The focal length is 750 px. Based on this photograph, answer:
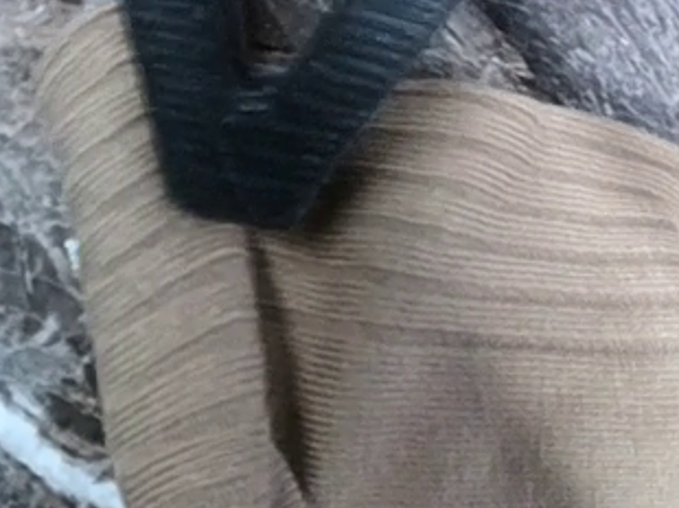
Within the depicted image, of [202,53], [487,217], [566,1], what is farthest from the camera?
[566,1]

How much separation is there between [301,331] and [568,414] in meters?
0.043

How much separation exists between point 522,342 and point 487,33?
52 mm

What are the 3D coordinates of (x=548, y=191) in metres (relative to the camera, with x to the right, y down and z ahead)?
(0.031, -0.010, 0.109)

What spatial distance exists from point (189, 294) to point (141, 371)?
10 millimetres

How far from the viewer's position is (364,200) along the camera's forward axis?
0.098 metres

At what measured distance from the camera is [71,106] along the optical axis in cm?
9.0

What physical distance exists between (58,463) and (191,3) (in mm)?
60

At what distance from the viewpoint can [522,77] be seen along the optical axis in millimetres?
123

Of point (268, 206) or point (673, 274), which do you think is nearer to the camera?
point (268, 206)

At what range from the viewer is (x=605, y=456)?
0.352ft

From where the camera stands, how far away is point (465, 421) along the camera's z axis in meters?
0.101

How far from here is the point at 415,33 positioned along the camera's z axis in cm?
7.5

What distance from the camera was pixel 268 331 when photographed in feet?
0.295

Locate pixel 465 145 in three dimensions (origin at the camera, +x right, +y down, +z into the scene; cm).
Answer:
(1.8, -1.5, 10.3)

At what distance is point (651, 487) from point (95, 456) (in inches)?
3.34

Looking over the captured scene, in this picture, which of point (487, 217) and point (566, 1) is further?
point (566, 1)

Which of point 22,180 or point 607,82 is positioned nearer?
point 22,180

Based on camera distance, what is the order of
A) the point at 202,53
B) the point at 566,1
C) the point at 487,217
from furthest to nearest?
1. the point at 566,1
2. the point at 487,217
3. the point at 202,53

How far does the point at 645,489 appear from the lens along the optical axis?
0.357 feet

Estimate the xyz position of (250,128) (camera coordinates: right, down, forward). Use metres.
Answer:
(-0.009, -0.014, 0.081)

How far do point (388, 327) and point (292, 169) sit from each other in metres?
0.027

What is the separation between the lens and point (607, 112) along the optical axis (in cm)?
12.8
